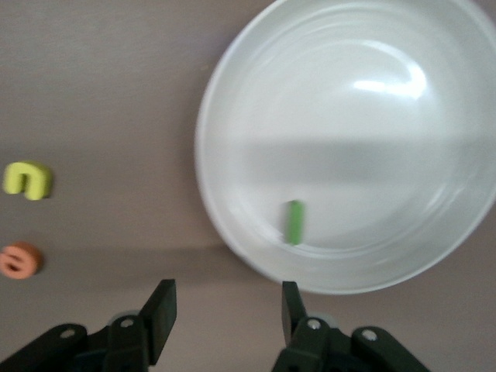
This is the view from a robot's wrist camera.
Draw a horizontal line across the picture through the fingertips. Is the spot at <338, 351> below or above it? In the picture, the spot at <338, 351> is below the fingertips.
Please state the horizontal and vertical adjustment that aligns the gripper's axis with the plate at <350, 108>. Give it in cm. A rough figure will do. Go 8 centimetres right and 11 centimetres up.
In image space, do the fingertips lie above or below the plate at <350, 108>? In the image, the fingertips are below the plate at <350, 108>.
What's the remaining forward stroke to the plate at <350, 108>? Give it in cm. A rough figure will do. Roughly 5 centimetres ahead of the tips.
